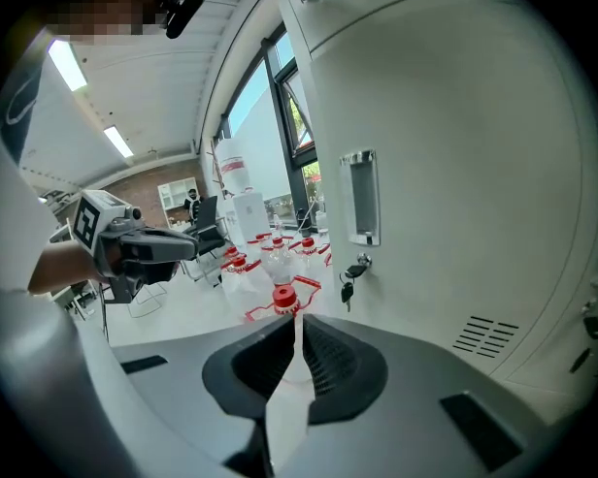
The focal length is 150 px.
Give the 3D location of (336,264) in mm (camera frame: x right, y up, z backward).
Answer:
(66, -44, -251)

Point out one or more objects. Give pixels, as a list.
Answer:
- locker door (469,166)

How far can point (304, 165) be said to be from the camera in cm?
124.8

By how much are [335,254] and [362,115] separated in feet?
0.666

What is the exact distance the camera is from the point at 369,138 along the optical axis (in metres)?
0.138

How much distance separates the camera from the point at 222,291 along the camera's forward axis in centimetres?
144.2

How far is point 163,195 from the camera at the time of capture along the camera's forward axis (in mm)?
3142

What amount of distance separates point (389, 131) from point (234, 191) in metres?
1.325

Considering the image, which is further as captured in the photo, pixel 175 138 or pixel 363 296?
pixel 175 138

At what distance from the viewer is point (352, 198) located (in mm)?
183

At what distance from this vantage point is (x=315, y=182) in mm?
1382

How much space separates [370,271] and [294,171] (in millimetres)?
1314

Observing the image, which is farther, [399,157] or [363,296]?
[363,296]

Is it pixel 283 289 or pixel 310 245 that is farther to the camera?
pixel 310 245

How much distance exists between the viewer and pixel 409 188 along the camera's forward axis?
126 mm

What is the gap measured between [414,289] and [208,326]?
4.534 feet

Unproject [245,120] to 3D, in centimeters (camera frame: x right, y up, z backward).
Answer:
(-78.4, 175.3, -175.7)

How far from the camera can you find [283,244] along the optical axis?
95.2cm
